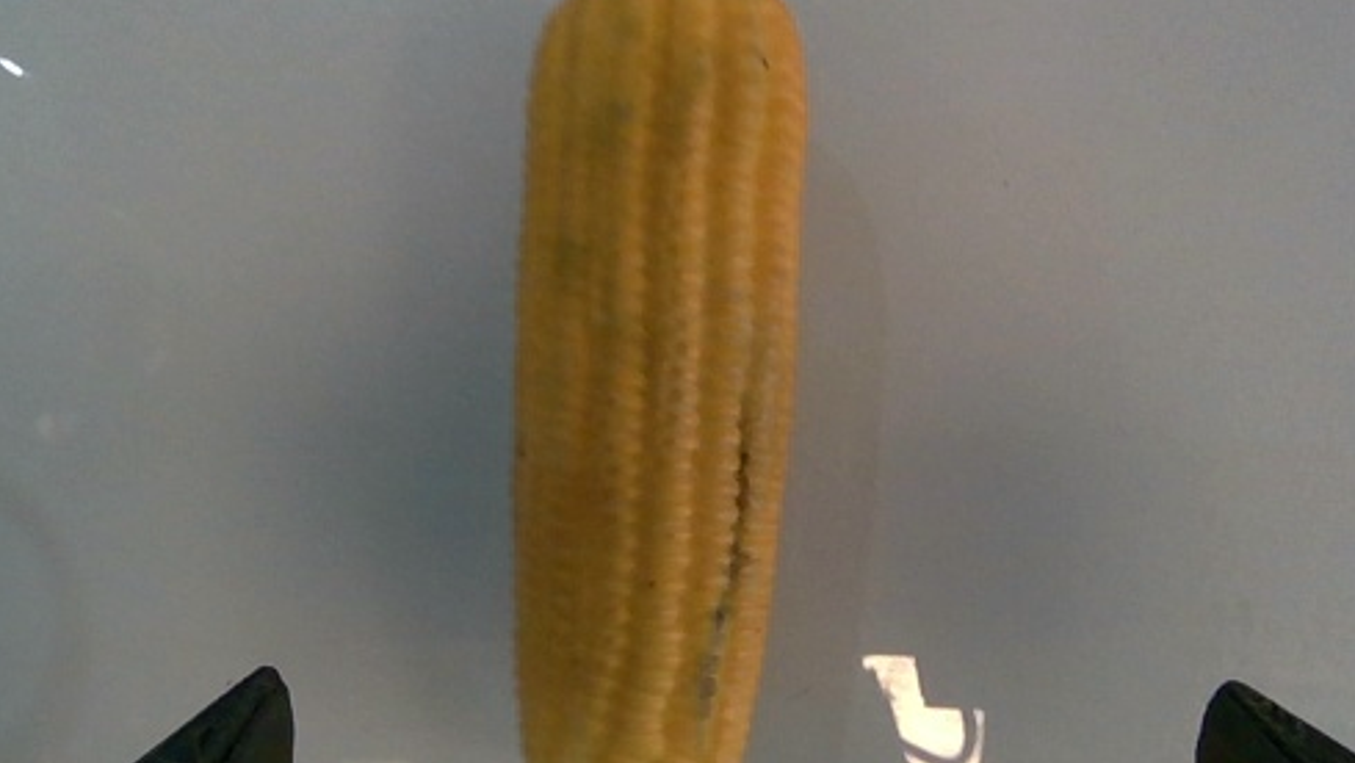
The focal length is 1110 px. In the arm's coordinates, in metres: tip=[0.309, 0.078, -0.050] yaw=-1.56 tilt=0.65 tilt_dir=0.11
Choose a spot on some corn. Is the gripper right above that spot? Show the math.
Corn: at (667, 89)
Where the gripper would land: (734, 667)
Gap right in the image: about -0.011 m
Gap up in the image: about 0.090 m
Image right, in the arm's axes = (cos(yaw), sin(yaw)) = (cos(-1.56), sin(-1.56)) = (0.011, -1.000)
Image up, in the arm's axes = (-sin(yaw), cos(yaw)) = (1.000, 0.011)
Move = gap right * image right + gap up * image up = -0.011 * (0.011, -1.000) + 0.090 * (1.000, 0.011) = (0.090, 0.012) m
New position = tip + move = (0.309, 0.078) + (0.090, 0.012) = (0.399, 0.090) m
Length of the move = sqrt(0.090^2 + 0.012^2) = 0.091 m
Lined up (within 0.02 m)? 0.091 >= 0.02, so no
